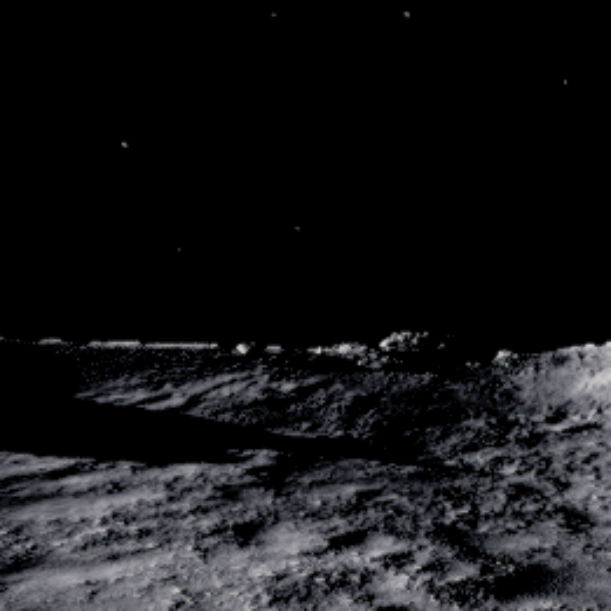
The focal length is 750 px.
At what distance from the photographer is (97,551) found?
20.9ft

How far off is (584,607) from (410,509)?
3.56m

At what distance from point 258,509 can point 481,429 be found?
7165 millimetres

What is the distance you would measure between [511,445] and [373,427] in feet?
9.62

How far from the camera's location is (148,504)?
815cm

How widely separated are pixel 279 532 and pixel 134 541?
4.74 ft

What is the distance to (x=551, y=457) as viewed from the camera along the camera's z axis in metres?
11.7

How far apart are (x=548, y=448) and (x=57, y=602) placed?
9502 mm

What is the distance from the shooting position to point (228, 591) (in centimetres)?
527

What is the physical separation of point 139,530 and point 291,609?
108 inches

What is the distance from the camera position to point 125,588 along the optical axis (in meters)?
5.27

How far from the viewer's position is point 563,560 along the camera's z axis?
6410mm

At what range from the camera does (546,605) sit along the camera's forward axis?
16.6ft

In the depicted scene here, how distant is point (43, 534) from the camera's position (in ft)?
22.6

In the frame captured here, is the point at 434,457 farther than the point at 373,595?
Yes

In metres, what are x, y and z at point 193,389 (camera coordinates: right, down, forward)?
(-2.50, 2.02, 16.82)

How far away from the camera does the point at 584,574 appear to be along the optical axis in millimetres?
5937

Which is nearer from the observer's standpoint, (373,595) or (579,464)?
(373,595)

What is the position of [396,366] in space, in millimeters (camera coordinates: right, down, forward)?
(2437, 1757, 19715)

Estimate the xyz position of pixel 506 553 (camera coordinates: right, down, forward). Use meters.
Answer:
(1.89, 2.34, 6.64)
